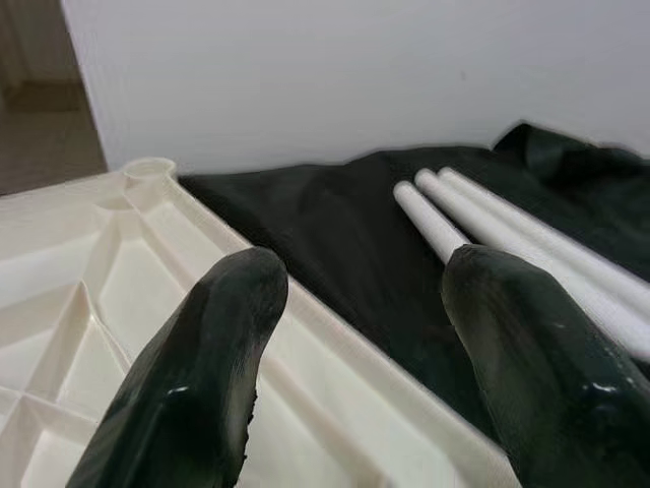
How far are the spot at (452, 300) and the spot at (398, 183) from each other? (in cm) roughly 45cm
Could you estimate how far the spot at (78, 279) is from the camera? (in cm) roughly 32cm
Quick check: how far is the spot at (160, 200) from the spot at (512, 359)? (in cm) roughly 40cm
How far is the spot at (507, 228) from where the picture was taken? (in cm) roughly 41cm
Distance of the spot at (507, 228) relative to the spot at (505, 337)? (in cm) roughly 37cm
